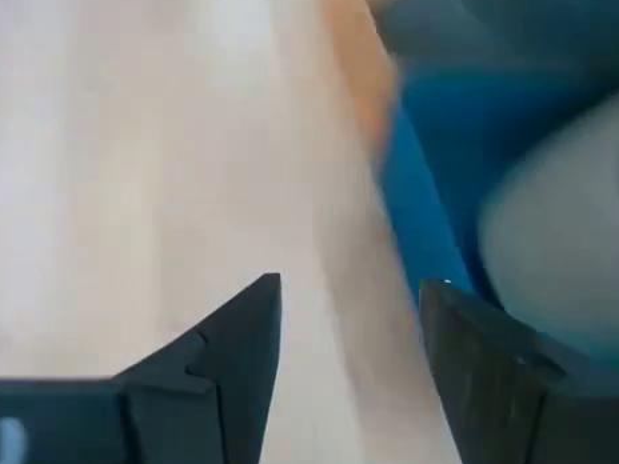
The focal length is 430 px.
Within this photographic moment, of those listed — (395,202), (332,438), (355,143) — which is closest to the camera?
(332,438)

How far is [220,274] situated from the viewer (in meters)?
0.232

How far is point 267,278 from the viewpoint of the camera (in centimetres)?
10.2

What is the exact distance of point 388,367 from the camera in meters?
0.233

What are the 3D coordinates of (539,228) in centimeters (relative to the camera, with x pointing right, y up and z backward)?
(12.7, 0.2, -23.7)

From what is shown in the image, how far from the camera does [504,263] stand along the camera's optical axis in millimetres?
250

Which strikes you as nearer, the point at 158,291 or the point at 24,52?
the point at 158,291

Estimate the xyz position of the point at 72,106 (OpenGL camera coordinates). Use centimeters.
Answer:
(-13.8, 7.4, -25.1)

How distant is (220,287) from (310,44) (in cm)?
19.0

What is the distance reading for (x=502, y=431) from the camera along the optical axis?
7.1 centimetres

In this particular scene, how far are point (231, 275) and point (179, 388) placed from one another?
0.619 ft

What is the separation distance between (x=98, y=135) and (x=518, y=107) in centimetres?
27.7

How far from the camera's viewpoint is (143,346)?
210 millimetres

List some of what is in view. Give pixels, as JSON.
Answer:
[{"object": "teal box", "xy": [432, 164]}]

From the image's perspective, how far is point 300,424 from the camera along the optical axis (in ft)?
0.696

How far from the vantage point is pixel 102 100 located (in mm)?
256

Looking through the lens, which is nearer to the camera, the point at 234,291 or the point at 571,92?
the point at 234,291

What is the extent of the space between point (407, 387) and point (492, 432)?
0.545 feet
